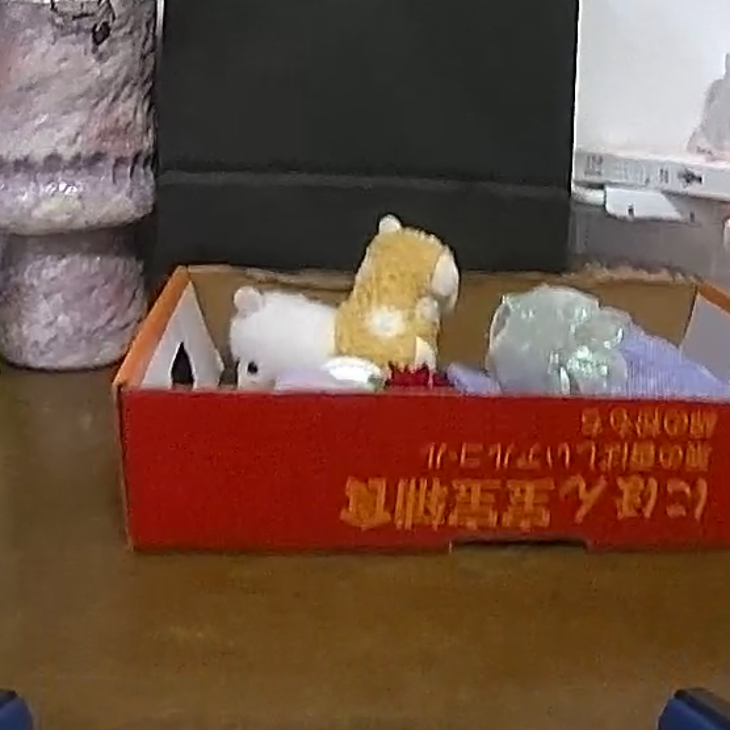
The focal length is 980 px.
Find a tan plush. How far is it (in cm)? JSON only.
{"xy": [406, 282], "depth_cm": 52.1}
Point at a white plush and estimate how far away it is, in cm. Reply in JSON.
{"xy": [275, 331], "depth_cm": 53.0}
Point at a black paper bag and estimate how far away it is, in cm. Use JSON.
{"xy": [369, 34], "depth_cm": 54.0}
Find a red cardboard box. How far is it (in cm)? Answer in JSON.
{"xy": [238, 473], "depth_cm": 37.4}
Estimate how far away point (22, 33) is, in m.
0.515
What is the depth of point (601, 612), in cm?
35.4
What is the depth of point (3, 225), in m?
0.559
